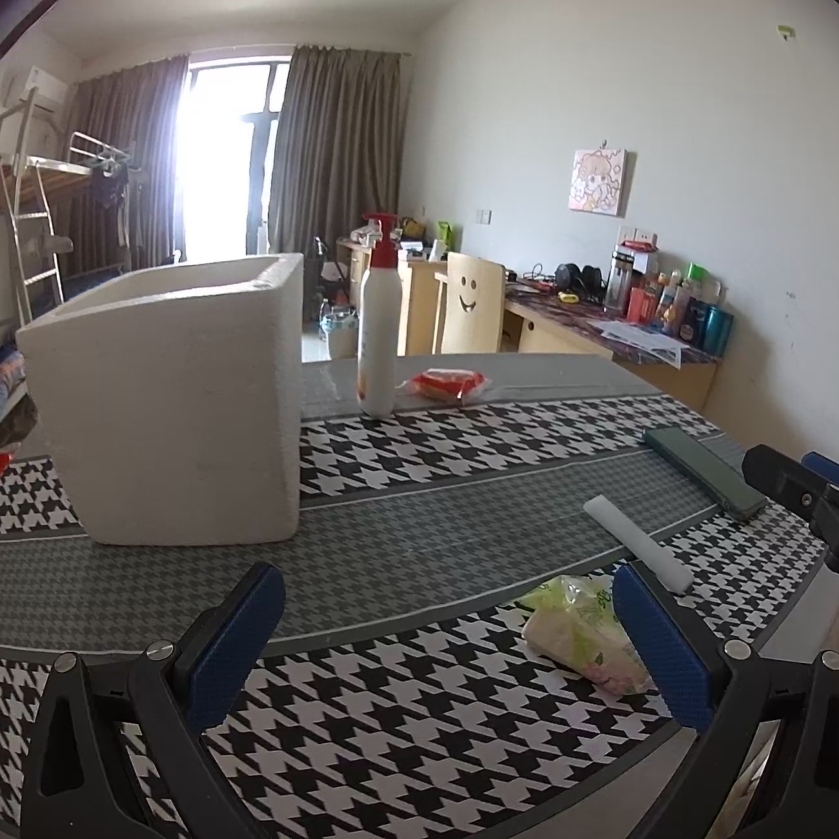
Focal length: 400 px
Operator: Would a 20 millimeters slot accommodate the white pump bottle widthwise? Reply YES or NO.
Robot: NO.
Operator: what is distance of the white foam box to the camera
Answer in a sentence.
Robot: The white foam box is at a depth of 172 millimeters.
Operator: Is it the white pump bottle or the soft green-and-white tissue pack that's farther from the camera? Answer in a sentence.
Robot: For the white pump bottle versus the soft green-and-white tissue pack, the deeper object is the white pump bottle.
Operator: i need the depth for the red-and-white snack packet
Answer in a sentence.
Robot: In this image, the depth of the red-and-white snack packet is roughly 441 millimeters.
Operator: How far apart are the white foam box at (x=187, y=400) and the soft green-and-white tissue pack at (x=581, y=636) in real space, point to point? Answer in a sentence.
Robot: Measured point to point, the white foam box and the soft green-and-white tissue pack are 241 millimeters apart.
